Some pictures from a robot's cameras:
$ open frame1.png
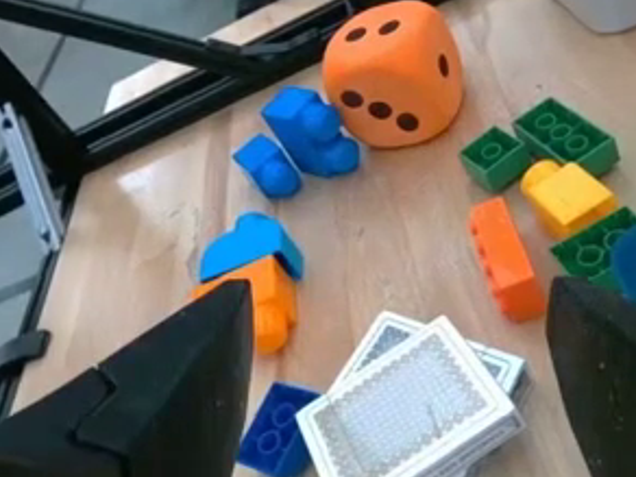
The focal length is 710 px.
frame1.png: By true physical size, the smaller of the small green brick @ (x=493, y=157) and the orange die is the small green brick.
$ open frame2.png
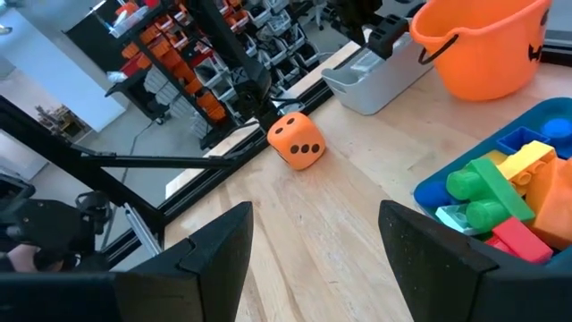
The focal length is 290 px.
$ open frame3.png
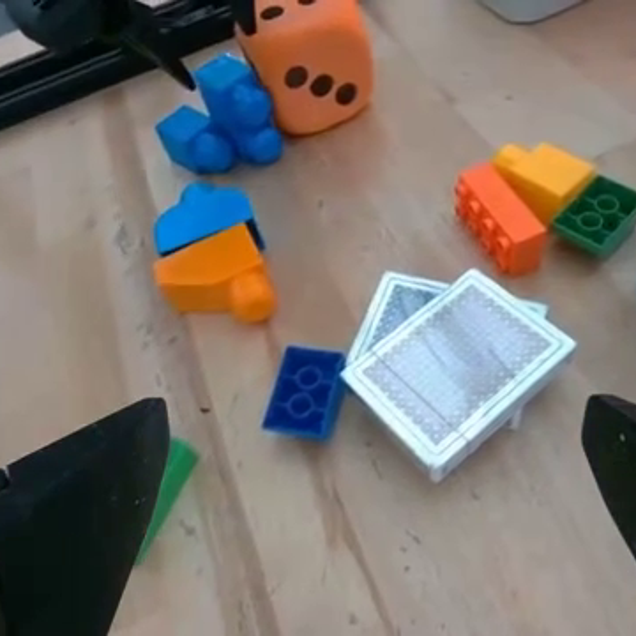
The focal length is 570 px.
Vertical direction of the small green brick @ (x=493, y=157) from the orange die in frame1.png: down
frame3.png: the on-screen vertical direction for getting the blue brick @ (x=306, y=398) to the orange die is up
